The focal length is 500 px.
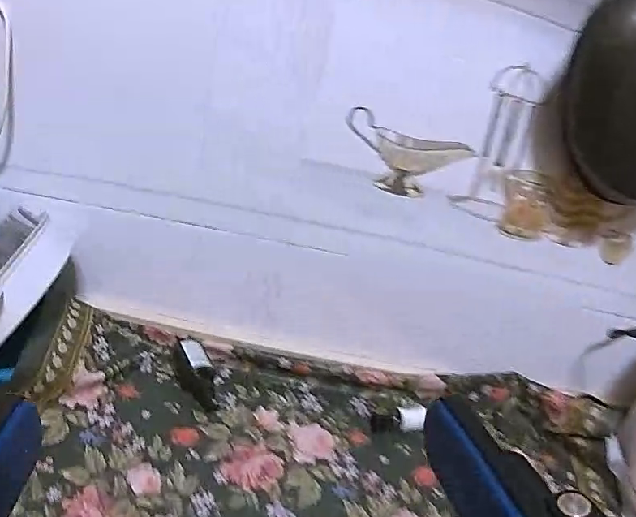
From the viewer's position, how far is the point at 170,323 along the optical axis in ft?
1.864

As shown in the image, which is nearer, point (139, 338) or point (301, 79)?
point (301, 79)

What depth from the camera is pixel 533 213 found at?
0.498 m

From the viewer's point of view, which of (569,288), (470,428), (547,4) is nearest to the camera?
(470,428)

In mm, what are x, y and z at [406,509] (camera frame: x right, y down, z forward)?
(98, 249, 453)

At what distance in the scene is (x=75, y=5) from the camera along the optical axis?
0.401 meters

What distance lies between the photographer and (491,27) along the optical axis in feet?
1.345

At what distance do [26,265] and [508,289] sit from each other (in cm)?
50.1

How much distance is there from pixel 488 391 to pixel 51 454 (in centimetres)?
50.6

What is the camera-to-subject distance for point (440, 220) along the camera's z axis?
505 mm

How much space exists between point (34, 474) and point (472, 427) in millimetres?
432

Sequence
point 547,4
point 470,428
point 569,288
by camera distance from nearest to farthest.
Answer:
point 470,428 → point 547,4 → point 569,288

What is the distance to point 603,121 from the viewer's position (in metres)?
0.382

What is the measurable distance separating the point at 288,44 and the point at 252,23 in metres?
0.038

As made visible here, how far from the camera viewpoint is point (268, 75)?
0.441 meters

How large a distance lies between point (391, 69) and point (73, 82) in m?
0.314

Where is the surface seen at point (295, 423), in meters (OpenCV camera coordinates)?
(-0.021, 0.180, 0.528)

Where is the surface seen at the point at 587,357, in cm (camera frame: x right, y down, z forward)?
(36.4, 12.7, 58.6)

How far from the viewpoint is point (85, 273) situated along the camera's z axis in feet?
1.794

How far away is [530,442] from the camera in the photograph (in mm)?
570

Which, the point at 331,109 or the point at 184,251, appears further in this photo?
the point at 184,251

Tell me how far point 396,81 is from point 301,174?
5.15 inches
